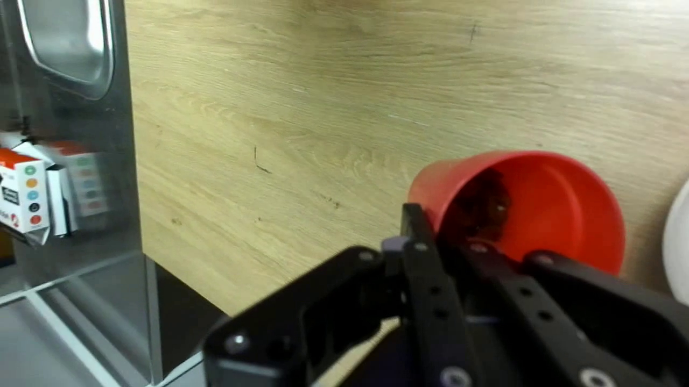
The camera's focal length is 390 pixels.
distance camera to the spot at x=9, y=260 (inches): 58
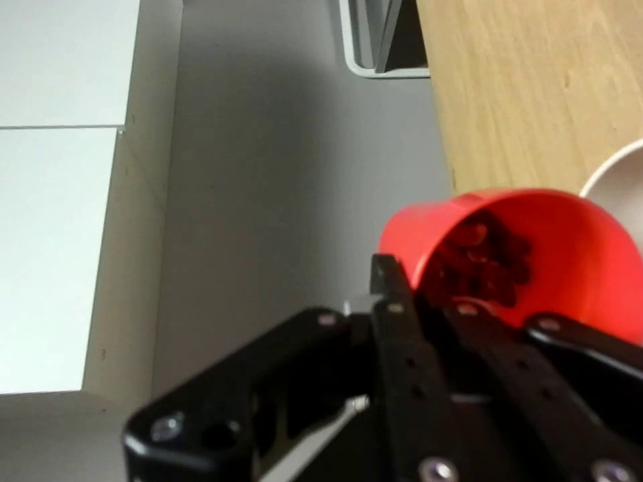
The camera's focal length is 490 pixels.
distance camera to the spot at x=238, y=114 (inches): 54
